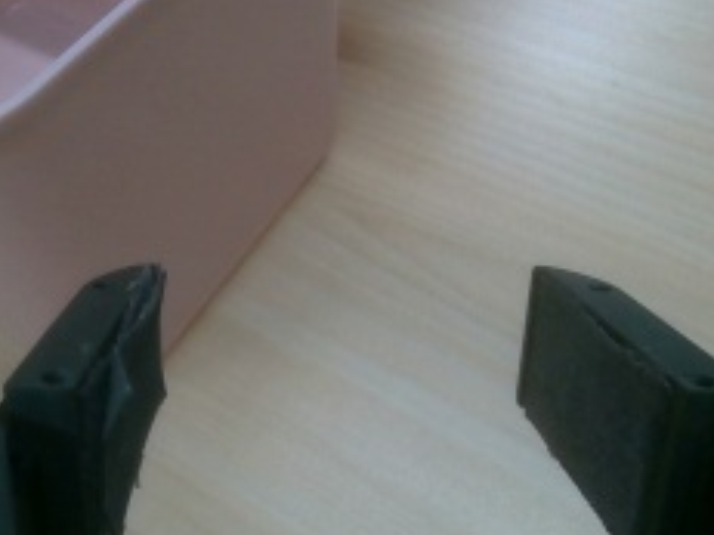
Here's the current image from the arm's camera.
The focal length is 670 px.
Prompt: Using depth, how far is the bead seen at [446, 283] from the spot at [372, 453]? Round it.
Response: No bead in this image

